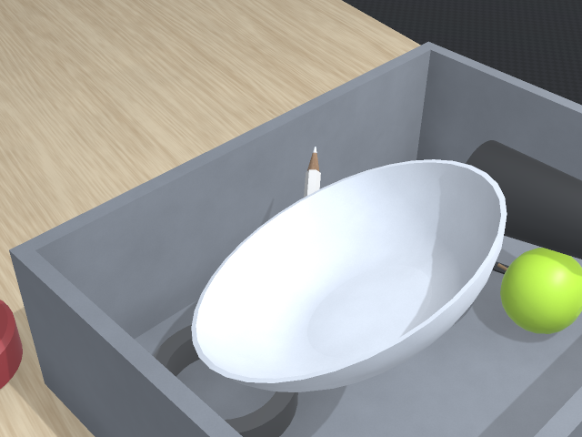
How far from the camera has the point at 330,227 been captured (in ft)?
1.74

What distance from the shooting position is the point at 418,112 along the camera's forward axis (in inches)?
28.43

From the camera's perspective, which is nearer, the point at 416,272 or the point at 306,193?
the point at 416,272

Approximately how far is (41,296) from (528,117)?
39.8cm

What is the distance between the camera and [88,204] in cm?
71.1

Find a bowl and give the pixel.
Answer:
(352, 278)

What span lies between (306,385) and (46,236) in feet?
0.66

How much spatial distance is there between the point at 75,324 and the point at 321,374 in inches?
6.05

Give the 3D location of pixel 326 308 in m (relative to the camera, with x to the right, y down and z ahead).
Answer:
(0.021, 0.054, 0.489)

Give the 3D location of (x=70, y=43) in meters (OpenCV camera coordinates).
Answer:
(-0.259, -0.206, 0.954)

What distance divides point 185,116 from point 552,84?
209.2 centimetres

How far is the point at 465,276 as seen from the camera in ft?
1.45

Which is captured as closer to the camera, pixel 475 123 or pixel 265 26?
pixel 475 123

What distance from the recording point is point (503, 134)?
26.46 inches

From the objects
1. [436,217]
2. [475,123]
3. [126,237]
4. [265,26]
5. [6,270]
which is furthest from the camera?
[265,26]

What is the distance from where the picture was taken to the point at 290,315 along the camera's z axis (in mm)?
497

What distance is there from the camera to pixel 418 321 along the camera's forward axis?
43.7 cm

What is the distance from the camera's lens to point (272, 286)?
1.685 feet
